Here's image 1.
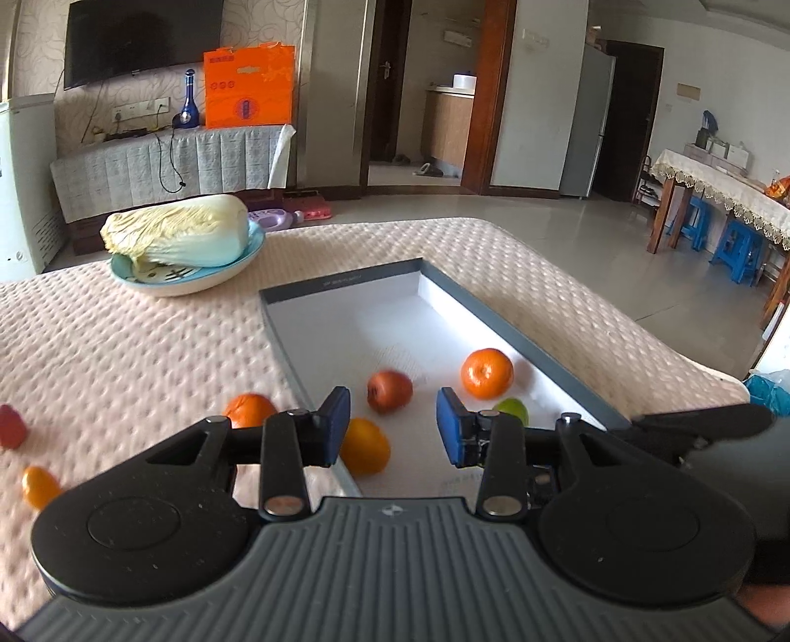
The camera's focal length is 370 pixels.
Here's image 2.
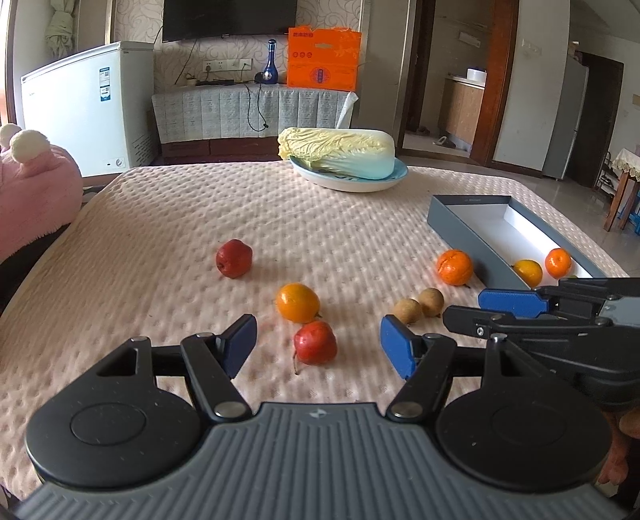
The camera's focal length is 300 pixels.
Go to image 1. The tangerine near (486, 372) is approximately 4 centimetres in width.
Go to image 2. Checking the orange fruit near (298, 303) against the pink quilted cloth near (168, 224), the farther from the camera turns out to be the pink quilted cloth.
